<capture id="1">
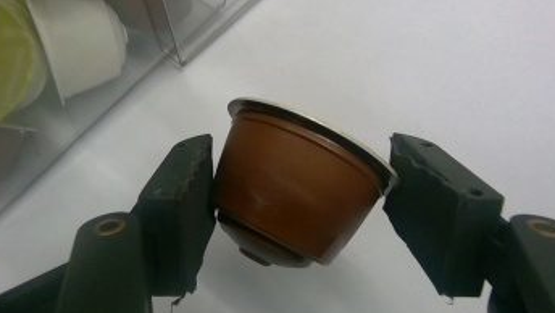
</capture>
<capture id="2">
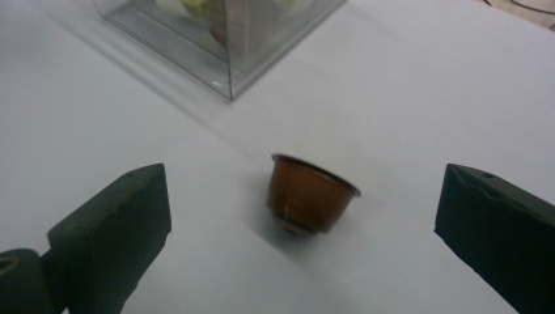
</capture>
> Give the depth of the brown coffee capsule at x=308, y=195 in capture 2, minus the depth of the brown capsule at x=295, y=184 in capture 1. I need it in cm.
6.6
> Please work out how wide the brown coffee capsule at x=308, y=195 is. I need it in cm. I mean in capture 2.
4.0
